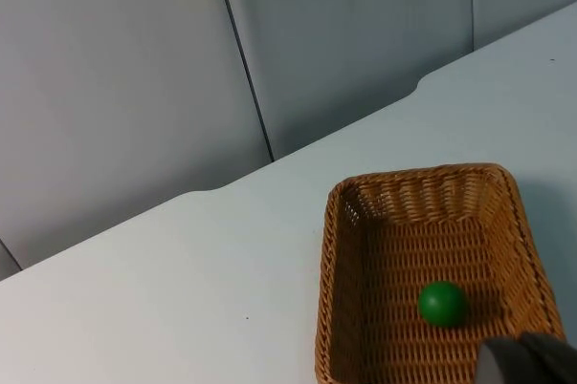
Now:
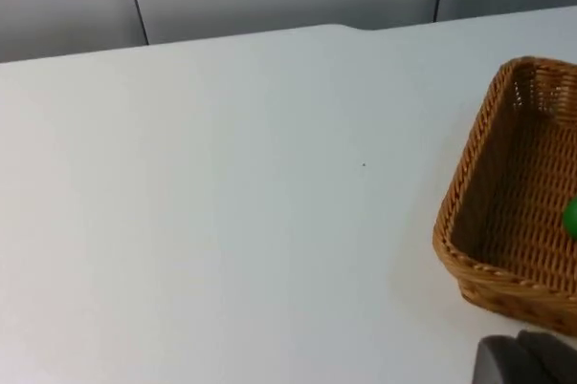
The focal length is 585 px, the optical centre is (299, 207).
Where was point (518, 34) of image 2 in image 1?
[340, 151]
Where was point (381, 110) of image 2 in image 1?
[247, 260]
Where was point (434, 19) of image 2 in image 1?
[271, 158]
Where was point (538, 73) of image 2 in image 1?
[361, 188]
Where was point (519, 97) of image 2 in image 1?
[354, 213]
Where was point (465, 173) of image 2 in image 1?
[326, 304]
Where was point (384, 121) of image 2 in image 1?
[252, 270]
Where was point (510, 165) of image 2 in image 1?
[367, 275]
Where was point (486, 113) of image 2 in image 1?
[328, 241]
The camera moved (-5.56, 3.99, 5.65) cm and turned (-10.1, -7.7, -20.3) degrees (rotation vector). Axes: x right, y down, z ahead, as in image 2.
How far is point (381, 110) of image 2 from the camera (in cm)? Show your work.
Same point in image 1: (247, 260)
Lens distortion: small
Corrected for the turn = (247, 260) rotated by (10.1, 7.7, 20.3) degrees = (327, 151)
Disparity in x = 327 - 381 = -54 px
Pixels from centre = 327 - 299 = 28 px
Depth = (focal length · move right - pixels from centre · move ahead) / disparity = (585 · (-5.56) - 28 · 5.65) / (-54) = (-3252.6 - 158.2) / (-54) = -3410.8 / (-54) = 63.2 cm
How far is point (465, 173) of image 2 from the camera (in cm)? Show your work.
Same point in image 1: (326, 304)
Lens distortion: small
Corrected for the turn = (326, 304) rotated by (10.1, 7.7, 20.3) degrees = (386, 220)
Disparity in x = 386 - 465 = -79 px
Pixels from centre = 386 - 299 = 87 px
Depth = (focal length · move right - pixels from centre · move ahead) / disparity = (585 · (-5.56) - 87 · 5.65) / (-79) = (-3252.6 - 491.55) / (-79) = -3744.15 / (-79) = 47.4 cm
